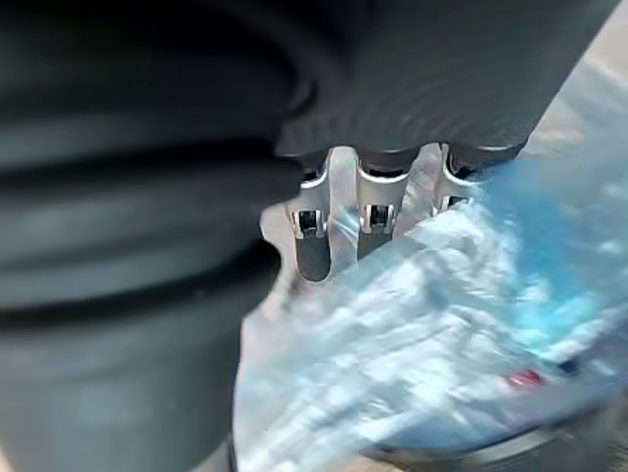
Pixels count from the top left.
I'd like the distance from the camera to the spot at pixel [580, 345]. Answer in inches. -> 4.6
I'd like the distance from the camera to the spot at pixel [270, 184]. Answer in inches. -> 2.6
I'd like the distance from the camera to the spot at pixel [288, 154]. Answer in inches. -> 3.2
I'd like the distance from the camera to the spot at pixel [201, 379]. Answer in inches. -> 2.5
I'd like the distance from the camera to the spot at pixel [625, 443]. Answer in inches. -> 12.8
I'd like the distance from the camera to the spot at pixel [218, 81]. Answer in inches. -> 2.1
